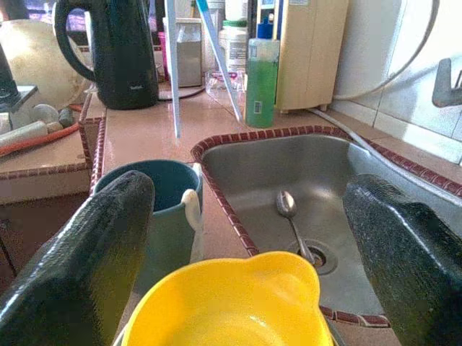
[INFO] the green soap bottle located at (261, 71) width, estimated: 58 mm
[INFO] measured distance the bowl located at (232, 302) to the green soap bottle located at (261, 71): 457 mm
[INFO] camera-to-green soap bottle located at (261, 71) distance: 553 mm
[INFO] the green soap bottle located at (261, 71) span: 202 mm
